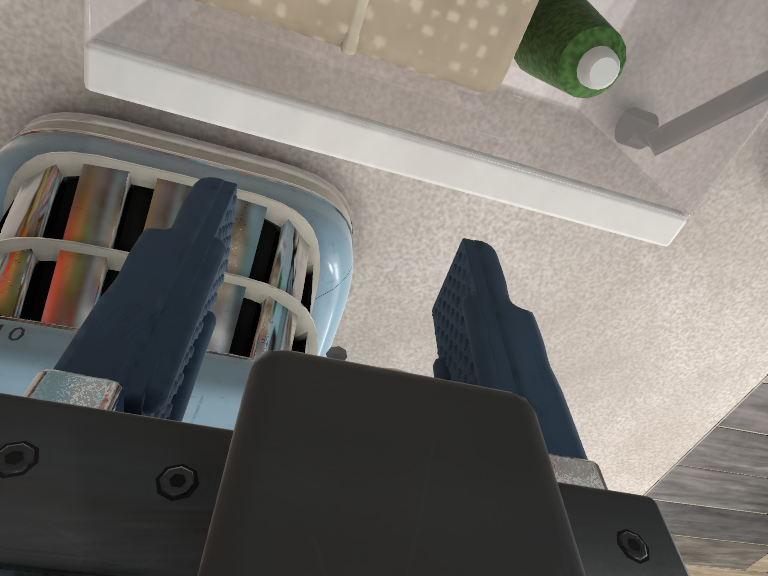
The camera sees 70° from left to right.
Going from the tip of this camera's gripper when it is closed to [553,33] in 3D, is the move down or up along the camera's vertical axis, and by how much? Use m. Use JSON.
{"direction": "up", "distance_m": 0.163}

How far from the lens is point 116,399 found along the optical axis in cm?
8.1

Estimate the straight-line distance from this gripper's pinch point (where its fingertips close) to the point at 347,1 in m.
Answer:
0.203

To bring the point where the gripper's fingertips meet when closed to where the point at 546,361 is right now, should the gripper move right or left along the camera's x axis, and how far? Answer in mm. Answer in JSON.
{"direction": "right", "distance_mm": 47}

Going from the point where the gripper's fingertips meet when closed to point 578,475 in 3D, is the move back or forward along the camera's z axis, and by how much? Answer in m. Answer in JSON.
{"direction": "back", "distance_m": 0.064}

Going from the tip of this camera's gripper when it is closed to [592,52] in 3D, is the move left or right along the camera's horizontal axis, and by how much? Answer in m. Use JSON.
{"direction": "right", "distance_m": 0.144}

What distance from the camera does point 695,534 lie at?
5.005ft

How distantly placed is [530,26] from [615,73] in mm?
84

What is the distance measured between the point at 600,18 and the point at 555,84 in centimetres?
4.8

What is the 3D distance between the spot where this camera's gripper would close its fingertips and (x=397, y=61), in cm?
20.7

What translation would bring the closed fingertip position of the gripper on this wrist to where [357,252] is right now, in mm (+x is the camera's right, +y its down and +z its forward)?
(-30, -45, 697)

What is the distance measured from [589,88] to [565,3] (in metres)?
0.070

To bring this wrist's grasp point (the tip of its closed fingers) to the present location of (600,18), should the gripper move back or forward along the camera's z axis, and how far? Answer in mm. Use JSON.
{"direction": "forward", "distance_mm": 204}

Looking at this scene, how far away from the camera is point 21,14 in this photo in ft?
2.037

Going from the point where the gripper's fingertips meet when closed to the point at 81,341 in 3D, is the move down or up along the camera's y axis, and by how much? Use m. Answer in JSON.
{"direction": "down", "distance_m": 0.019}

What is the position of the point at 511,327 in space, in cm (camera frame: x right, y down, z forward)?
(2.9, 0.9, 12.4)

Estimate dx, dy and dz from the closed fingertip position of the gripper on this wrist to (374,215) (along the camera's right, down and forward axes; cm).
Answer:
(-0.2, -9.8, 66.0)

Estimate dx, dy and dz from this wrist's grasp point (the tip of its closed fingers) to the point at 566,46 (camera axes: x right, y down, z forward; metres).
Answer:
(0.131, -0.147, 0.197)

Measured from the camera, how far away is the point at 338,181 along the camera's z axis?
0.779 metres

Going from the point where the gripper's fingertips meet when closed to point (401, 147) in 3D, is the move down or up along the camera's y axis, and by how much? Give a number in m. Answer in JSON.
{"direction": "up", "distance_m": 0.064}
